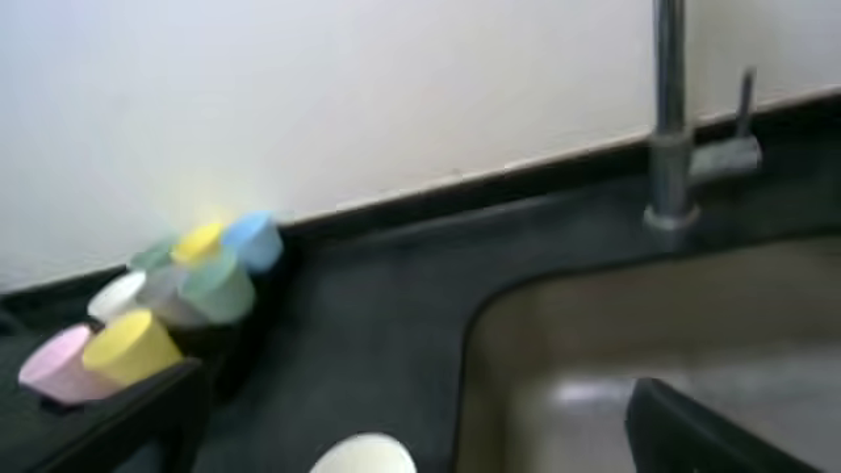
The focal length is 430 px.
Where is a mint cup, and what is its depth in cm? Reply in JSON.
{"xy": [217, 288], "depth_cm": 49.2}
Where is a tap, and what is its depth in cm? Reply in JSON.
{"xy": [687, 166], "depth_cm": 39.4}
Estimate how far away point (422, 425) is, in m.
0.351
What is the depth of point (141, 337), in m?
0.468
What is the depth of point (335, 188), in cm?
59.3
